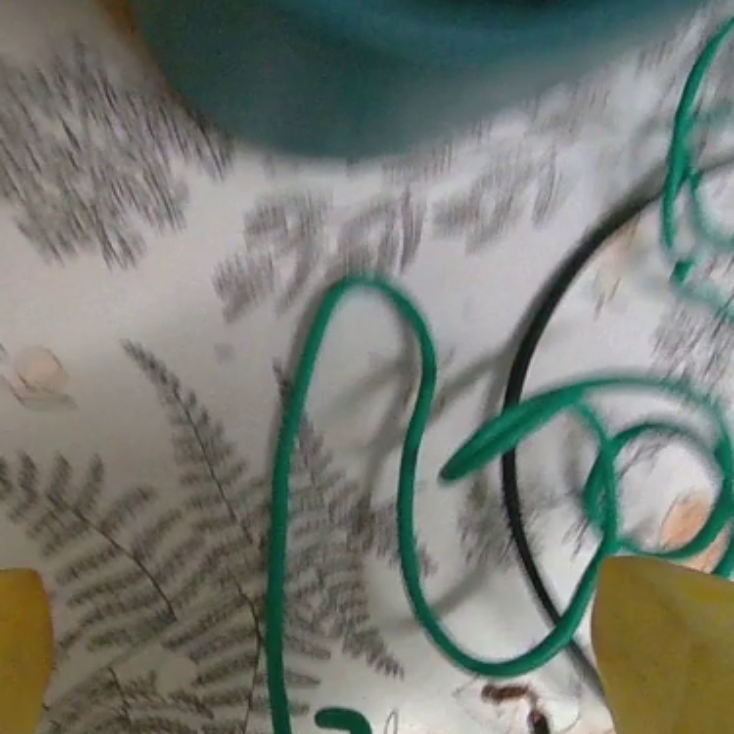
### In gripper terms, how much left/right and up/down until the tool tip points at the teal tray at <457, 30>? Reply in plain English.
Just 17 millimeters to the right and 64 millimeters up.

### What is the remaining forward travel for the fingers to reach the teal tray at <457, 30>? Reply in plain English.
Around 31 millimeters to go.

